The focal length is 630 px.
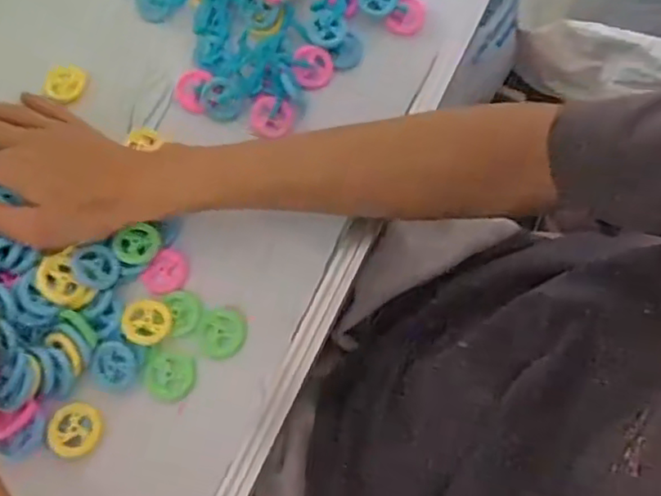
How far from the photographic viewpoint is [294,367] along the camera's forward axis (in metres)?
0.413

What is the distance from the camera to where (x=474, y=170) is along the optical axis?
0.384m

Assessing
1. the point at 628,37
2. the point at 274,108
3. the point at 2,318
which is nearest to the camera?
the point at 2,318

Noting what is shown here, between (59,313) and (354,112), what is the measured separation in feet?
0.807

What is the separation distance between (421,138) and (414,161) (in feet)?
0.048

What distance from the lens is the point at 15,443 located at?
1.149 ft

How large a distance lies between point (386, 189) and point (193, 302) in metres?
0.141

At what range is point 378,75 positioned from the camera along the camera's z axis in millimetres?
467

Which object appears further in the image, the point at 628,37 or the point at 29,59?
the point at 29,59

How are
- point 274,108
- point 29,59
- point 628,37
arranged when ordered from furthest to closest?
point 29,59, point 628,37, point 274,108

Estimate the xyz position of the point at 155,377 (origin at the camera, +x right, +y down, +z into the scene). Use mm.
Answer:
(-106, 78, 376)

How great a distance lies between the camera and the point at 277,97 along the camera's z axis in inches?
17.19

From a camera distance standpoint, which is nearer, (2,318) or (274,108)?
(2,318)

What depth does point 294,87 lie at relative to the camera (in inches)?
17.47

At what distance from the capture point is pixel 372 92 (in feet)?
1.528

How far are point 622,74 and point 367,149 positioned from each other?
254 mm

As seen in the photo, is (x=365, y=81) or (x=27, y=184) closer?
(x=27, y=184)

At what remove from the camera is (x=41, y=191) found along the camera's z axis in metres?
0.360

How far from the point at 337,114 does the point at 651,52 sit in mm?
253

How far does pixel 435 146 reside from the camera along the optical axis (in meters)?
0.383

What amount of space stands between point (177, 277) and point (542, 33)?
1.155 feet

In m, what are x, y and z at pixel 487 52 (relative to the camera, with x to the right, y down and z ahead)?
(0.239, -0.297, 0.954)

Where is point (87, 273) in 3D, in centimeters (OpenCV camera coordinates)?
(-14.9, 1.6, 37.5)
